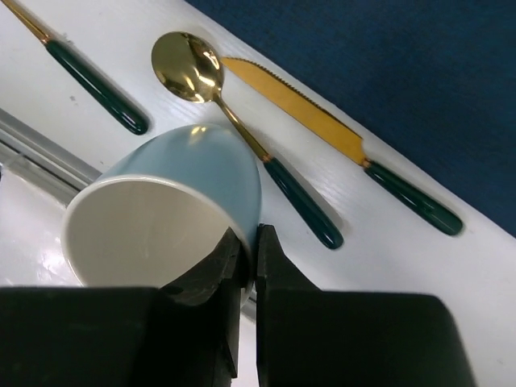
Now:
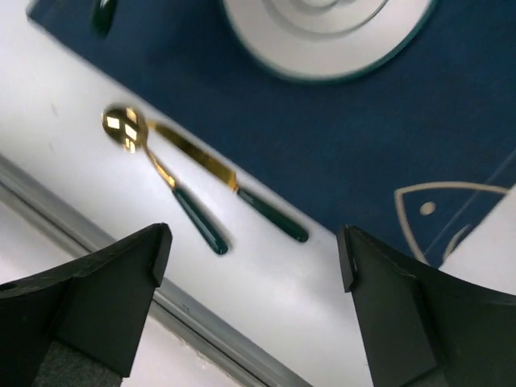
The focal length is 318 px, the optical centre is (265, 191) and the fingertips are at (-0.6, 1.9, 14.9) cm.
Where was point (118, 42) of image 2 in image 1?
out of view
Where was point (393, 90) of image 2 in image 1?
out of view
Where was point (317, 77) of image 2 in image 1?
out of view
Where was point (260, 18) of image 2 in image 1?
out of view
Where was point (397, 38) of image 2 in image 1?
out of view
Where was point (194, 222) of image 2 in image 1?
[296, 206]
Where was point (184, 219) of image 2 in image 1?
[281, 202]
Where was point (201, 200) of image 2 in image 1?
[305, 176]
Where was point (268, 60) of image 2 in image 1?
out of view
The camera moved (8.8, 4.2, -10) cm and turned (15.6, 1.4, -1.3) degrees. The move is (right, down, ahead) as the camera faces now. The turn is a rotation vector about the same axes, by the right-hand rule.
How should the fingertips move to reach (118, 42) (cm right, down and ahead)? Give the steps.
Same point in image 1: out of view, so can't triangulate
Estimated depth ~ 30.2 cm
Right of the camera ~ -14.2 cm
Down from the camera ~ -14.4 cm
From the fingertips = (right, down, depth) - fingertips = (-14.2, -14.4, 30.2) - (-0.6, 1.9, 14.9) = (-13.6, -16.3, 15.3) cm
If I closed now, would that point be between the fingertips? no
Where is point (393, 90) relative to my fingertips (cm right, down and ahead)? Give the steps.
Same point in image 1: out of view, so can't triangulate
Estimated depth ~ 26.9 cm
Right of the camera ~ 11.0 cm
Down from the camera ~ -8.6 cm
From the fingertips = (right, down, depth) - fingertips = (11.0, -8.6, 26.9) - (-0.6, 1.9, 14.9) = (11.6, -10.5, 12.0) cm
If I closed now, would that point be between the fingertips? no
